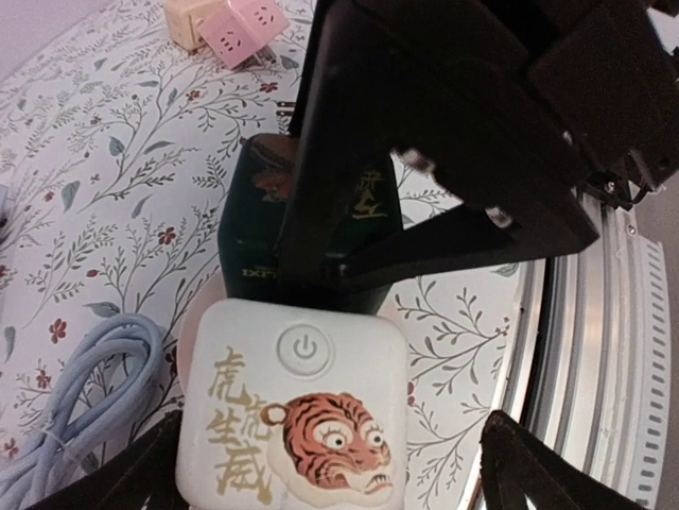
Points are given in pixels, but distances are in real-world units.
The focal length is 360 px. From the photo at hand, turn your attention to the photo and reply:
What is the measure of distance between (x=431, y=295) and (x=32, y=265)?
299 mm

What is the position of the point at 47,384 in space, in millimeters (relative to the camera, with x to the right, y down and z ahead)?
(-190, 88, 174)

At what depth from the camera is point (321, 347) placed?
0.286 ft

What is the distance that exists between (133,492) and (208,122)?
11.66 inches

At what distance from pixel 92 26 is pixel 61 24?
69mm

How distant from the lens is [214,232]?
0.239 meters

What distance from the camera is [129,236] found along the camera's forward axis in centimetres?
23.2

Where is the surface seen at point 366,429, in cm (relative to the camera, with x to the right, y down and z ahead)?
(0.7, 4.3, 7.9)

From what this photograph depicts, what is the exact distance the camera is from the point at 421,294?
0.226 meters

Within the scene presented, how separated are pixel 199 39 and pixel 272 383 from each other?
41.1cm

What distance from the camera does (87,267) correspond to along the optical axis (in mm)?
218

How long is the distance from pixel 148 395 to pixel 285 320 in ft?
0.457

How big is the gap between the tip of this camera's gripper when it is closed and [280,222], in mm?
63

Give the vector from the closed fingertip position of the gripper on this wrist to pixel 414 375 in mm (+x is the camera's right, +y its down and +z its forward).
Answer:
(45, 21, 107)

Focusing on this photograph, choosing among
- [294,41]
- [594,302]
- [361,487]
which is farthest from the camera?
[294,41]

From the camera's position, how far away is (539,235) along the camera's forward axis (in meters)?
0.063

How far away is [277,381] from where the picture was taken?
0.081m

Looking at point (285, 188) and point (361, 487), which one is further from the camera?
point (285, 188)

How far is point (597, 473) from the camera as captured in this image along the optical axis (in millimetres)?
165

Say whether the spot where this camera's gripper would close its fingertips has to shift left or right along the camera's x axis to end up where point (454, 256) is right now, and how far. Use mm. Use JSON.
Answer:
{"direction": "right", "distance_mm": 26}

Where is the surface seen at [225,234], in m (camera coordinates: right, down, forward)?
(-0.031, -0.004, 0.099)

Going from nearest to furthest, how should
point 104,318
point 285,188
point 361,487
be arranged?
point 361,487 → point 285,188 → point 104,318

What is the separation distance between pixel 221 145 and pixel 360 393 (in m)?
0.253

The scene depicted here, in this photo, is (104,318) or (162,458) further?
(104,318)

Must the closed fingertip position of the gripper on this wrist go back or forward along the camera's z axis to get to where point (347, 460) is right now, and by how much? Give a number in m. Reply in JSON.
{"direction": "back", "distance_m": 0.018}

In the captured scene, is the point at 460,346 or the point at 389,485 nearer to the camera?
the point at 389,485

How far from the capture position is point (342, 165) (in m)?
0.055
